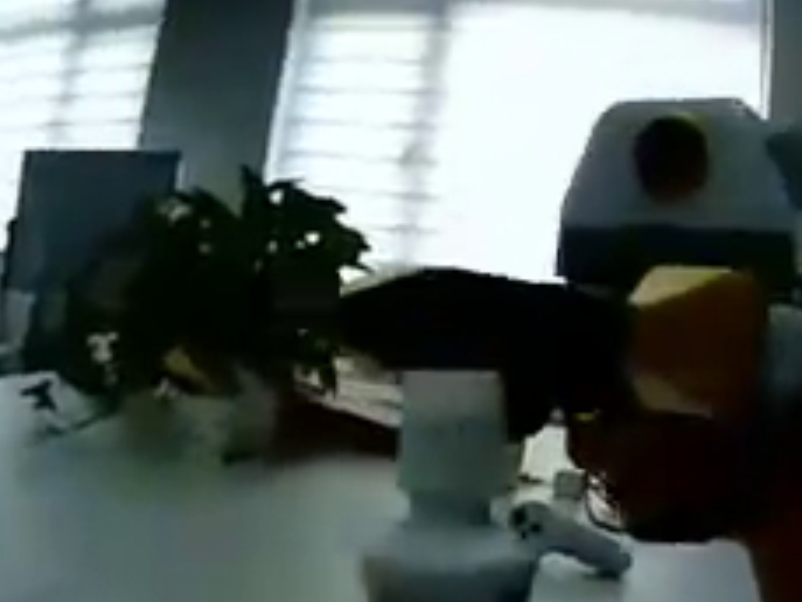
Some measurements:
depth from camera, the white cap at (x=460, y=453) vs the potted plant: closer
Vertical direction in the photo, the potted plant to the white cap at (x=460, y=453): down.
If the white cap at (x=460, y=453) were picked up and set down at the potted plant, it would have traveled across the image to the left.
